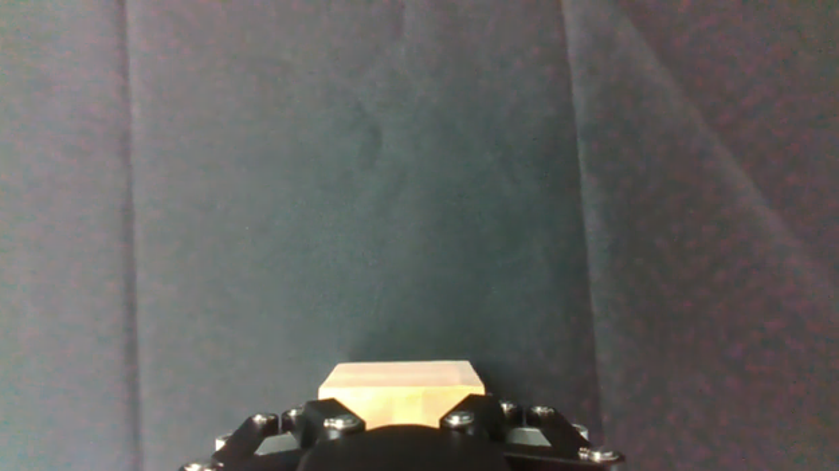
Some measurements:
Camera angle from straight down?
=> ~4 deg
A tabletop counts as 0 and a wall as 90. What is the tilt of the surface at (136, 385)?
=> ~0 deg
